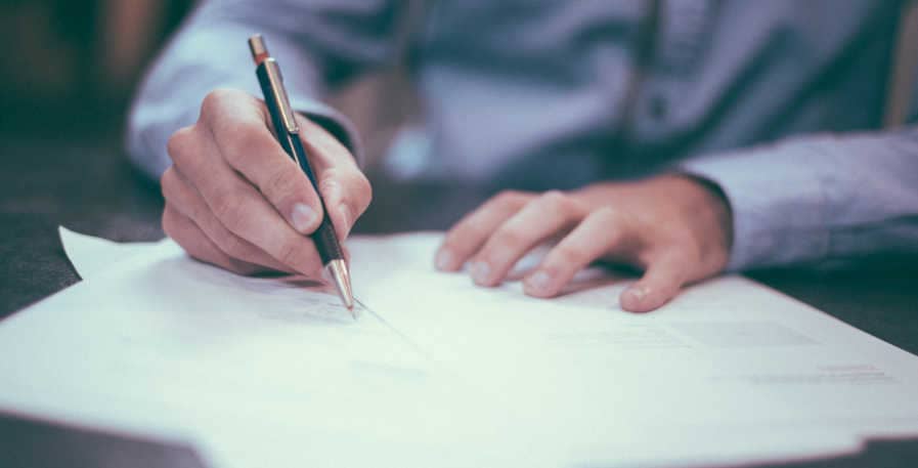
length the pen at column 302, row 161 please
Answer: 13.0 cm
